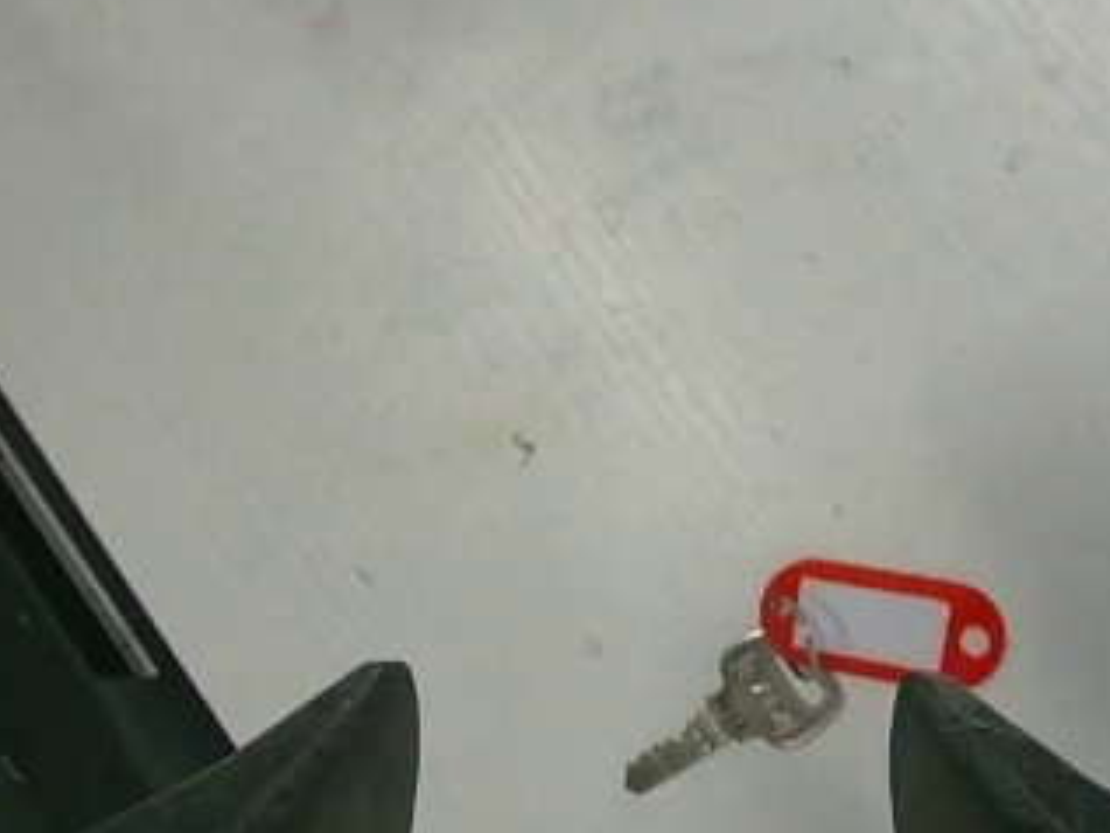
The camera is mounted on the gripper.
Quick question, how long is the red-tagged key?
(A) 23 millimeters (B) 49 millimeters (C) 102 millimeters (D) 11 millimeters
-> B
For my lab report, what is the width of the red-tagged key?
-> 21 millimeters.
